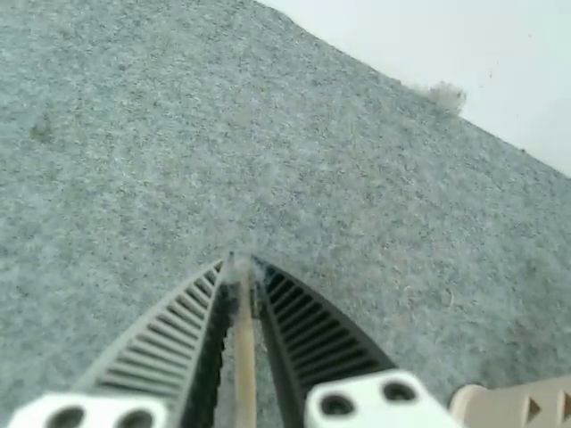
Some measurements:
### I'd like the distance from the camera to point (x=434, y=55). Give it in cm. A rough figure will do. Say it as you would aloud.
thirty-one centimetres

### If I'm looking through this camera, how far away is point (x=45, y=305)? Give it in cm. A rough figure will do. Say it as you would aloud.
sixteen centimetres

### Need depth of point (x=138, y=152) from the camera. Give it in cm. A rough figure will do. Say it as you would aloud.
twenty centimetres

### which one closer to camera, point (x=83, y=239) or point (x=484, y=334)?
point (x=83, y=239)

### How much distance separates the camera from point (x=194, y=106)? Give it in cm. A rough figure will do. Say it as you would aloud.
twenty-three centimetres

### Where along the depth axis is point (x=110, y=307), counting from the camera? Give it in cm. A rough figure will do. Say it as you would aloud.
seventeen centimetres

